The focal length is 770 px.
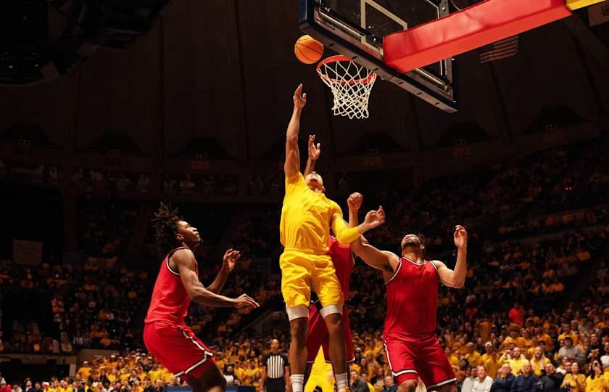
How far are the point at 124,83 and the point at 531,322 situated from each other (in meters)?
18.0

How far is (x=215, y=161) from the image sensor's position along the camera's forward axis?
98.2 feet

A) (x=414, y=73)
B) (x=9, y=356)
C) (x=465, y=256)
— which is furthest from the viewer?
(x=9, y=356)

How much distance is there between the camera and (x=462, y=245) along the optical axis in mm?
7078

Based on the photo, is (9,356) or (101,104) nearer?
(9,356)

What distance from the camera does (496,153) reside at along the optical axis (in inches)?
1082

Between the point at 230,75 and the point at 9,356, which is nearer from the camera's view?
the point at 9,356

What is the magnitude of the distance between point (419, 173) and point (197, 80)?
8.93m

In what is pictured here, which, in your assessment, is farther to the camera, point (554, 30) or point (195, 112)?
point (195, 112)

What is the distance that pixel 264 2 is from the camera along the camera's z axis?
25.8m

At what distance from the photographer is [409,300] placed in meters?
6.91

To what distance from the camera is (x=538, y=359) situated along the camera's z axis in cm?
1341

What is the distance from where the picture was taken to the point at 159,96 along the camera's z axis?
28.5 m

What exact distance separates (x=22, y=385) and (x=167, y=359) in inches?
623

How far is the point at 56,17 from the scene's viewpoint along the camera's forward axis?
21875mm

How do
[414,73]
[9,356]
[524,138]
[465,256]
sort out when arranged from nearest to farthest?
1. [465,256]
2. [414,73]
3. [9,356]
4. [524,138]

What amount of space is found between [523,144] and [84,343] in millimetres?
16150

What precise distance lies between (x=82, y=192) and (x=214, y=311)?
739 centimetres

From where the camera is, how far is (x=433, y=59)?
8.59 meters

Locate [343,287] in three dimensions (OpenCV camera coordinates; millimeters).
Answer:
(379, 889, 7484)

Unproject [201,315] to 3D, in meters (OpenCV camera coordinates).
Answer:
(-3.48, 4.02, 25.81)

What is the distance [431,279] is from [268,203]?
2335 cm

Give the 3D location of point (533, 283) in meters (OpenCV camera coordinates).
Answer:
(5.88, 2.24, 19.67)
